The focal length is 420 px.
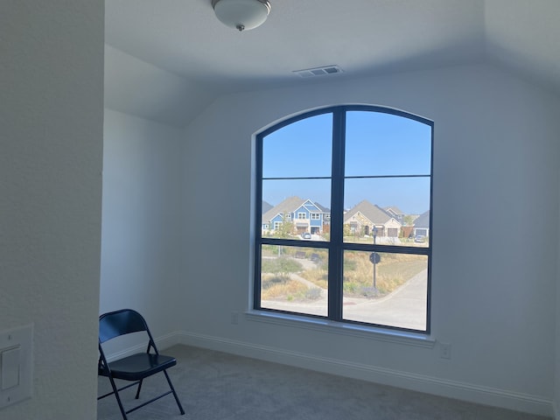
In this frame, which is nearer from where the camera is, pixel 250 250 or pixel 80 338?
pixel 80 338

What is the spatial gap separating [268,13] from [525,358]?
3049 mm

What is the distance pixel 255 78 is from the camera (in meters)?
3.77

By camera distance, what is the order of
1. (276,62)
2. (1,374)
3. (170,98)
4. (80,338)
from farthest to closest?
(170,98) > (276,62) > (80,338) > (1,374)

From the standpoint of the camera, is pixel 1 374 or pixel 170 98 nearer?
pixel 1 374

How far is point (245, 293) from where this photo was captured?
4.23 metres

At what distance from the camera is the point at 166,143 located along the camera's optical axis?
14.3 feet

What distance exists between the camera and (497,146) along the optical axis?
3246mm

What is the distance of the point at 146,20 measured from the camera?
8.59ft

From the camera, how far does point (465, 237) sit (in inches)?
132

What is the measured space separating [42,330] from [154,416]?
263 centimetres

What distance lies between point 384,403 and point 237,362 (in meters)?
1.45

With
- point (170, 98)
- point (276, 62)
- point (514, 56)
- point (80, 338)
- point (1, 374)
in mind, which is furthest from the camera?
point (170, 98)

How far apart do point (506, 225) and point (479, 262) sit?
0.35 metres

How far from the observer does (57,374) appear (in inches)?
30.0

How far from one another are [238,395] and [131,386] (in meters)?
0.85

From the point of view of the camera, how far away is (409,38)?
2.83 m

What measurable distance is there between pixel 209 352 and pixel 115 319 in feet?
4.40

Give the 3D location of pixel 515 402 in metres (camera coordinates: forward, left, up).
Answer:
(3.14, -1.78, -1.45)

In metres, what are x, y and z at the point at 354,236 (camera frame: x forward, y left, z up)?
(3.89, -0.70, -0.25)

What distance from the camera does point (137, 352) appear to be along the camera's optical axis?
4.05 meters

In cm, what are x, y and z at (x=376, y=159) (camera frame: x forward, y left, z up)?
(381, -89, 46)
